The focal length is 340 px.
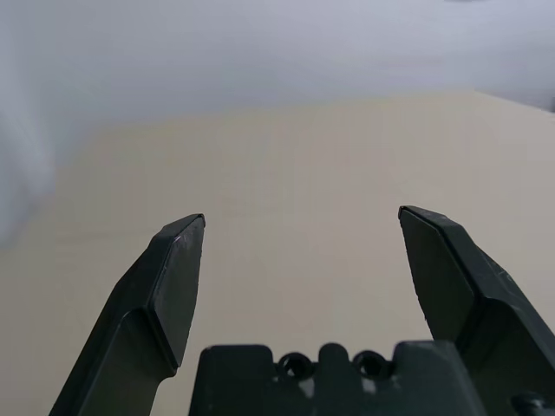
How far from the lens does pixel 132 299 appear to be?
79 millimetres

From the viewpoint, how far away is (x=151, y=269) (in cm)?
8.7

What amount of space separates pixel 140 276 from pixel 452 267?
0.254 ft

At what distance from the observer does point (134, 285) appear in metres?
0.08

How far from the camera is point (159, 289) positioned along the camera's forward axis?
0.272ft

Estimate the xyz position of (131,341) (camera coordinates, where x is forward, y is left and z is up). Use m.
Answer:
(0.076, 0.033, -0.029)

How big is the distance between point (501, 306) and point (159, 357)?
81 mm

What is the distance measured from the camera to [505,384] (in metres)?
0.07

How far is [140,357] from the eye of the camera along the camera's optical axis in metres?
0.08

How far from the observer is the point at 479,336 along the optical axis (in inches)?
3.02

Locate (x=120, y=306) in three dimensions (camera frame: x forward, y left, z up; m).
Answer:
(0.077, 0.035, -0.022)

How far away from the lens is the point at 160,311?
0.08 metres

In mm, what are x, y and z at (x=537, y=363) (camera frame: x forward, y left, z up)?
(64, -48, -29)

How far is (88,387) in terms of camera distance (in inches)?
2.41
